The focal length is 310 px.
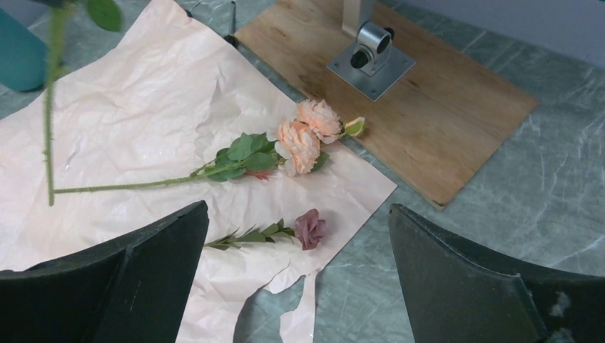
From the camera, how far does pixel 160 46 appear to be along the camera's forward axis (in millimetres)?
539

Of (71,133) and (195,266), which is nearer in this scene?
(195,266)

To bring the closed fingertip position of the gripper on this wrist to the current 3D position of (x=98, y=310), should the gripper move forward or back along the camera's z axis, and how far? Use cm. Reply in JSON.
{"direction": "back", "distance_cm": 7.7}

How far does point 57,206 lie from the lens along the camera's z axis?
455 millimetres

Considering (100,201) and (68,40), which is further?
(68,40)

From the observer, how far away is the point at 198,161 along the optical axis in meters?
0.460

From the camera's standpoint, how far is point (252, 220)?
42.1cm

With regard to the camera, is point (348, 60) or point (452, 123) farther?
point (348, 60)

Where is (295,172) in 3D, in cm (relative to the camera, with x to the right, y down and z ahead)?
(-1.6, 0.3, 41.5)

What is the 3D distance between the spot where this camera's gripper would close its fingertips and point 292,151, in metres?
0.243

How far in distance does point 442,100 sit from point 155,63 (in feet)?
1.562

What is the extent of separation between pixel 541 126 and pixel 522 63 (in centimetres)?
11.1

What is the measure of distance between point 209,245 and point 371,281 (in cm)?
21.2

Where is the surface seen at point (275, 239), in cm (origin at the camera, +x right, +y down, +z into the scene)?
(-4.4, 9.2, 40.8)

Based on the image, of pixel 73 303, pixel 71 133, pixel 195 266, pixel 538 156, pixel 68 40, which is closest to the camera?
pixel 73 303

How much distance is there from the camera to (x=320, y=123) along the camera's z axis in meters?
0.409

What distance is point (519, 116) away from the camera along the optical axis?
432 millimetres

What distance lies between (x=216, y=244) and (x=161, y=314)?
313 millimetres

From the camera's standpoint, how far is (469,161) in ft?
1.363

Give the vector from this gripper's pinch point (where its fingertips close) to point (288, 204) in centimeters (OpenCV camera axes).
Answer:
(-2.1, 2.8, 27.6)

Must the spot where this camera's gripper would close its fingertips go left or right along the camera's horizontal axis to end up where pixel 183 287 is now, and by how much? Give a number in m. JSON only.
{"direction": "left", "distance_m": 0.043}

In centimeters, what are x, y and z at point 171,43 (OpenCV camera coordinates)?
(-23.7, -22.0, 53.4)

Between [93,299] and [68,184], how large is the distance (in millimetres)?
506

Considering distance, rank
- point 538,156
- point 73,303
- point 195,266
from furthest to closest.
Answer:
point 538,156
point 195,266
point 73,303

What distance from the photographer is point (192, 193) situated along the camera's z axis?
442mm

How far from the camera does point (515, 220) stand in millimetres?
392

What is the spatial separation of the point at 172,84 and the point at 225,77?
9.5 centimetres
